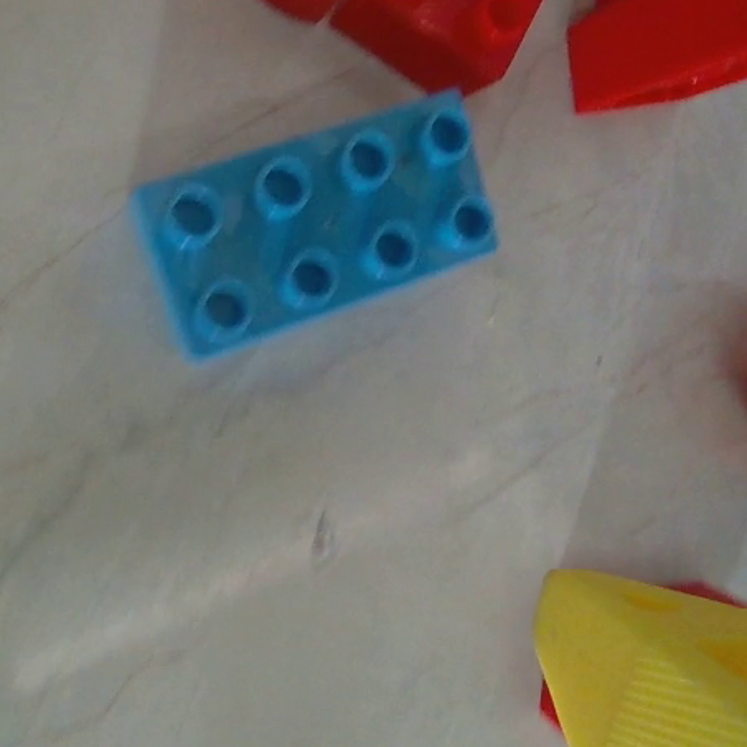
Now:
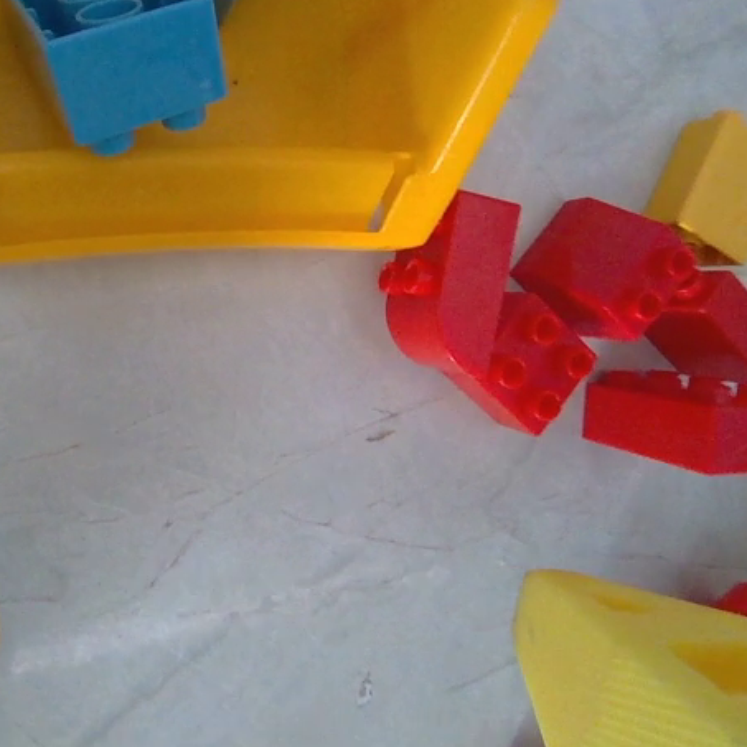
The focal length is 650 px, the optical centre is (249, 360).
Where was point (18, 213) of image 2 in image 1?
out of view
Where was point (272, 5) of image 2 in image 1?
out of view
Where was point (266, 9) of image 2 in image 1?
out of view
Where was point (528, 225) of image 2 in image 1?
out of view
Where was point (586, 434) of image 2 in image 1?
[580, 108]
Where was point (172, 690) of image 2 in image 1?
[18, 584]
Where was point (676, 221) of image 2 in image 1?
out of view
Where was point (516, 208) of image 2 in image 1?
out of view
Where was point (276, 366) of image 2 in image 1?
[64, 49]
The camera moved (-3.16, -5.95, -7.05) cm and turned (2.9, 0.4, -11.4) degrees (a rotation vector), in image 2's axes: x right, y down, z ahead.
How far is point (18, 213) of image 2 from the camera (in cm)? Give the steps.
In image 1: out of view, so can't triangulate
Depth ≈ 13.4 cm
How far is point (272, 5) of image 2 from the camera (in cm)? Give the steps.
In image 1: out of view, so can't triangulate
Depth ≈ 17.9 cm
